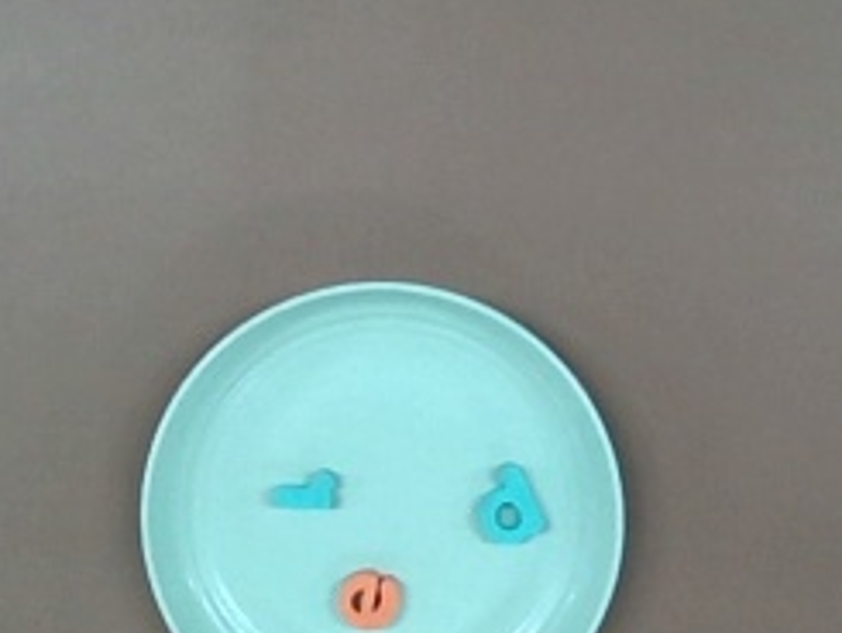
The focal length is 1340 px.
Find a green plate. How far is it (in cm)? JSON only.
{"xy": [379, 503], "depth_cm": 56.6}
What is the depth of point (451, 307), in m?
0.54
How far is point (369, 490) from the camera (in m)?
0.57
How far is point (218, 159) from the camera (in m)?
0.56
